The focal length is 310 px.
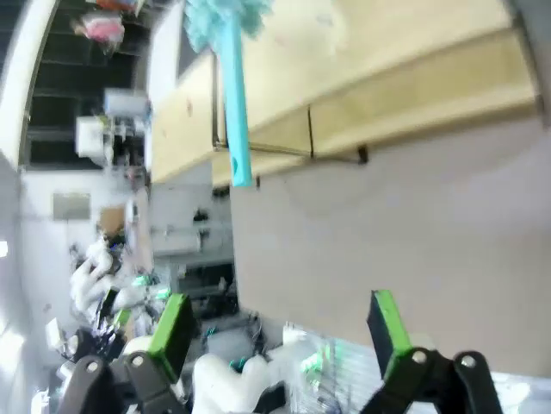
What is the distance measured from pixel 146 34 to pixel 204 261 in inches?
170.96

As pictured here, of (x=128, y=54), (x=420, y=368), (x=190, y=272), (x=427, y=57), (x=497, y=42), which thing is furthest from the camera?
(x=128, y=54)

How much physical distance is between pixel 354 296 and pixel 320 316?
0.14 meters

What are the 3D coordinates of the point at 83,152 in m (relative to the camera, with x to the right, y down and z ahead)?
(-3.089, -1.003, 4.277)

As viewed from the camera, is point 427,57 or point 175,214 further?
point 175,214

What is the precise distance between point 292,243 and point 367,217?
0.27 metres

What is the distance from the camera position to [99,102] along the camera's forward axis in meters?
4.71

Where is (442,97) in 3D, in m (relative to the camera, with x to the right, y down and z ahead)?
(0.226, -0.157, 0.353)

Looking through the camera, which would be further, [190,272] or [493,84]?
[190,272]

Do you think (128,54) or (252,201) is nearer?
(252,201)

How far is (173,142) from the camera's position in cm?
62.9

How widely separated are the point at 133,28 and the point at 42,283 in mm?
4842

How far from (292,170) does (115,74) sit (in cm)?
549.3

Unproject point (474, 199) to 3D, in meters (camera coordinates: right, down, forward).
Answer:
(0.353, -0.026, 0.466)

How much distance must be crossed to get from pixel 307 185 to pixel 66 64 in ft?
18.84

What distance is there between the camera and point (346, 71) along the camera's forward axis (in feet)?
0.87

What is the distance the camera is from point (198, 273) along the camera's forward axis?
2.64m

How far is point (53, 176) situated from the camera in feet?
15.04

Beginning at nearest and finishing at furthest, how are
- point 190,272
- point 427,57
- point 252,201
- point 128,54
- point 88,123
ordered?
point 427,57, point 252,201, point 190,272, point 88,123, point 128,54

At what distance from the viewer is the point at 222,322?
99.05 inches

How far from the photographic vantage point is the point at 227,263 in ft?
8.83

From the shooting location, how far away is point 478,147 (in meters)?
0.45

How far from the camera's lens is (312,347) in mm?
1000
